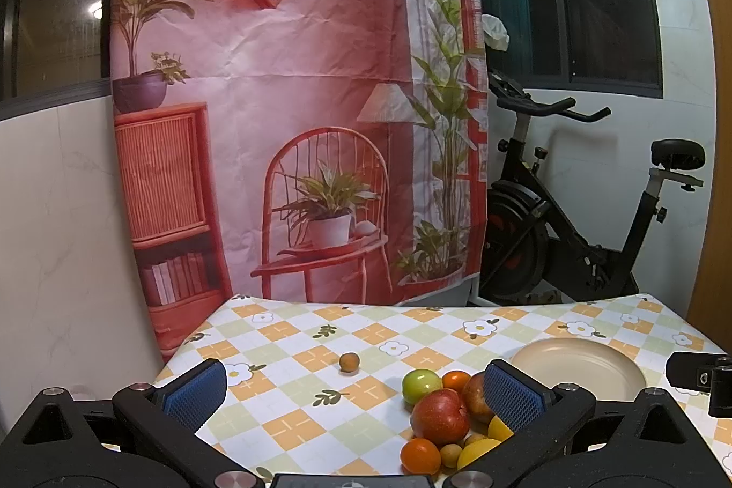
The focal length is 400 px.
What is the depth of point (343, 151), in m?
1.074
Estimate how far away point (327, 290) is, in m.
1.168
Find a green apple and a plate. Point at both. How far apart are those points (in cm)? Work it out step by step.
Green apple: pixel (419, 381), depth ≈ 45.0 cm
Plate: pixel (598, 367), depth ≈ 48.2 cm
Difference in the image plane ≈ 27.1 cm
Depth difference = 48.2 − 45.0 = 3.2 cm
Distance = √(difference in the image plane² + depth difference²) = √(27.1² + 3.2²) = 27.3 cm
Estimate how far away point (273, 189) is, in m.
0.982
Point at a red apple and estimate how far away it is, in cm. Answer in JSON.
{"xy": [440, 418], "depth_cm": 37.6}
